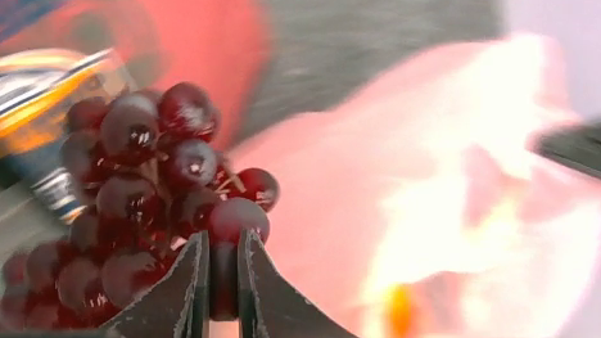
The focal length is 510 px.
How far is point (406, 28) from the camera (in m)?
0.682
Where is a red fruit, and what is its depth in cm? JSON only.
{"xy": [233, 216], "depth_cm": 16.3}
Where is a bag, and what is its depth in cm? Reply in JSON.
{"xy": [424, 229], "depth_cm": 29.7}
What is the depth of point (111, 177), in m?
0.194
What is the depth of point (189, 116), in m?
0.193
